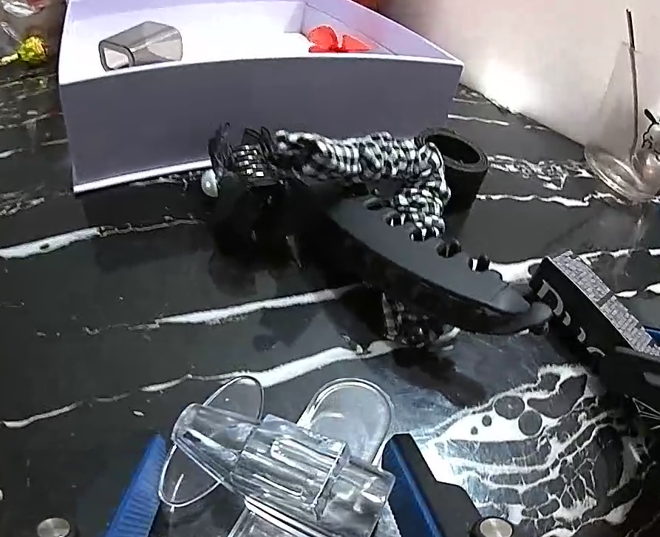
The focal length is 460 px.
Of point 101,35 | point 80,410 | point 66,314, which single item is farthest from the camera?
point 101,35

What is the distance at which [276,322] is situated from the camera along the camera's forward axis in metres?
0.162

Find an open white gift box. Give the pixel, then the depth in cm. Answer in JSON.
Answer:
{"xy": [258, 111], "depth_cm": 21.7}

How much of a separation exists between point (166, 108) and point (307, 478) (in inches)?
6.75

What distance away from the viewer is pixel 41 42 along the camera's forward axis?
31.2 centimetres

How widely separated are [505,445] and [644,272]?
185 mm

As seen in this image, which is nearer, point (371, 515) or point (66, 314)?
point (371, 515)

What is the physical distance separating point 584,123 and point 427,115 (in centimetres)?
18.7

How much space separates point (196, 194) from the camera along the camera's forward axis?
208 mm

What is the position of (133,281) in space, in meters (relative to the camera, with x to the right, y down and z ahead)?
(-0.076, 0.004, 0.164)

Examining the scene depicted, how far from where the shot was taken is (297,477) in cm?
9.5

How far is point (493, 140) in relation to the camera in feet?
1.034

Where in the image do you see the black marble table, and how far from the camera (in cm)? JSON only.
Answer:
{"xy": [14, 303], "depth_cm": 14.5}

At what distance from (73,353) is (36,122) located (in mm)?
197

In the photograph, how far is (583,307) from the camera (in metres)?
0.173

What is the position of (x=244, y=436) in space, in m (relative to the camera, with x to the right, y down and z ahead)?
(-0.020, 0.040, 0.103)

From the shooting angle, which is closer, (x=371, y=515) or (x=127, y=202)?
(x=371, y=515)

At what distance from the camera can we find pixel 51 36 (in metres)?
0.322

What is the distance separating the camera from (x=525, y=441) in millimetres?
145

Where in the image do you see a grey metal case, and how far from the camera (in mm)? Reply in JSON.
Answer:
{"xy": [140, 44], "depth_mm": 261}
